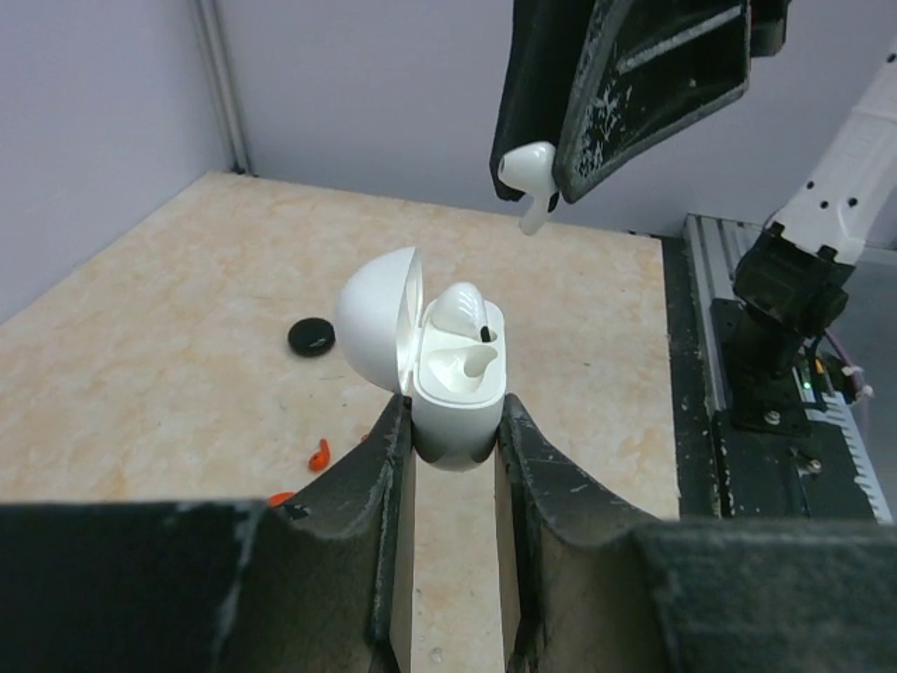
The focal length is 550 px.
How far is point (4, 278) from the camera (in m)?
0.581
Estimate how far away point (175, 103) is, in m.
0.776
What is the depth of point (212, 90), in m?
0.835
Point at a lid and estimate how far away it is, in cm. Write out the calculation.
Pixel: (381, 300)
Edges: (337, 310), (417, 322)
Size in pixels = sqrt((417 - 337)^2 + (322 - 310)^2) = 81 px
Real size: about 1.9 cm
Depth = focal length * real size / size in pixels = 550 * 1.9 / 81 = 12.9 cm
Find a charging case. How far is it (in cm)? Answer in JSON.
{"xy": [453, 377], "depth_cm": 11.8}
